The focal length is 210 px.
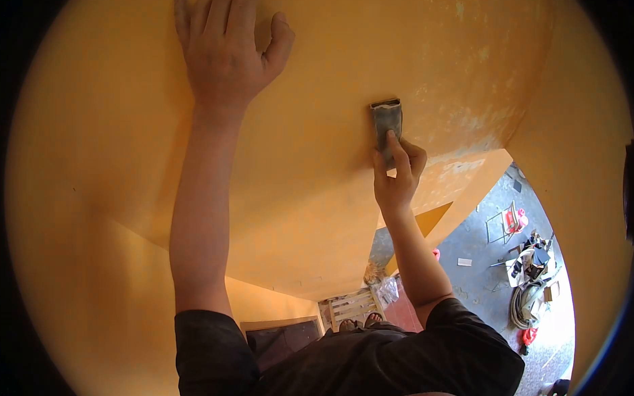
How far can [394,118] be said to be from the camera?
0.845 feet

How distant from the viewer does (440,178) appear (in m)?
0.581

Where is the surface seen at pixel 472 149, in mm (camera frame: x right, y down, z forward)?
(373, -115, 389)

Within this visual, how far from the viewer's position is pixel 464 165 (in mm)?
555

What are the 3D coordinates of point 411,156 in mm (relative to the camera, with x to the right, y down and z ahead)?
(145, -63, 292)

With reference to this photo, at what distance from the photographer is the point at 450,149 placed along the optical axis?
1.217 feet

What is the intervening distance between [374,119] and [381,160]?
3.12 inches

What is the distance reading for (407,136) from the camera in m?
0.310

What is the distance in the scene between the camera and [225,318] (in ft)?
0.751

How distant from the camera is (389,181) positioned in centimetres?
31.2

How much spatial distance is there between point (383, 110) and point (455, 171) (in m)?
0.493

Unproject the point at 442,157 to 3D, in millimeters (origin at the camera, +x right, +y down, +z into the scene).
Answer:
(272, -86, 388)

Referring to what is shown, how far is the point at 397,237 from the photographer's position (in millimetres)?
339

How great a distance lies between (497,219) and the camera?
2.875m
